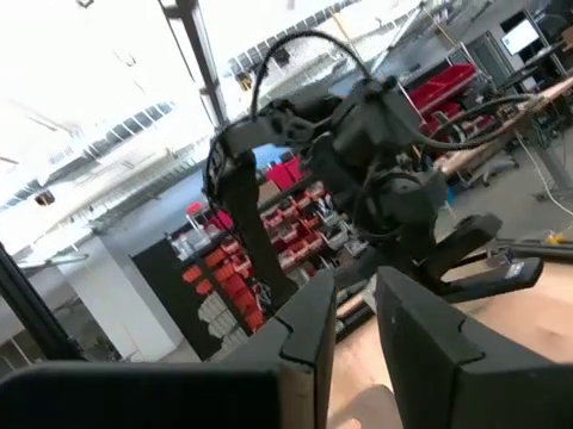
Which is nearer in depth, the surface at x=180, y=153 or the surface at x=358, y=155? Use a full sentence. Comparing how far the surface at x=180, y=153 and the surface at x=358, y=155 are from the camera, the nearer is the surface at x=358, y=155.
how about the surface at x=129, y=343, is it farther than 6 ft from the camera
Answer yes or no. Yes.
what is distance of the surface at x=198, y=31 to the camera
[feet] Use a full sentence. Seen from the camera, the surface at x=198, y=31 lies at a depth of 9.5 ft.
Based on this photo, what's the distance between the surface at x=13, y=340 and the surface at x=198, y=31, in feet? Use a full sentence. The 3D distance between the surface at x=13, y=340 and the surface at x=198, y=31 comes to 12.8 ft.
